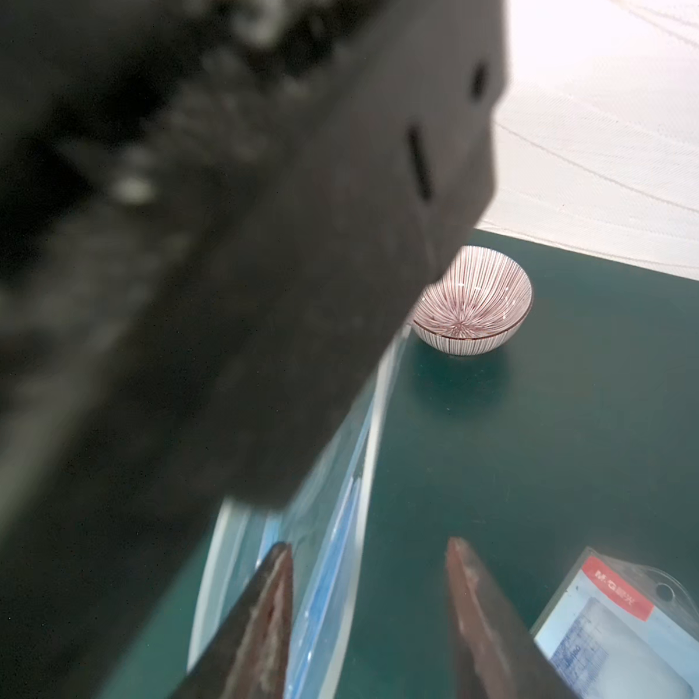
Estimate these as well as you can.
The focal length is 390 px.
The remaining forward travel before the fingers are even with the pink bowl located at (472, 309) is 300 millimetres.
The left/right gap between the gripper fingers and the pink bowl located at (472, 309) measures 104 millimetres to the right.
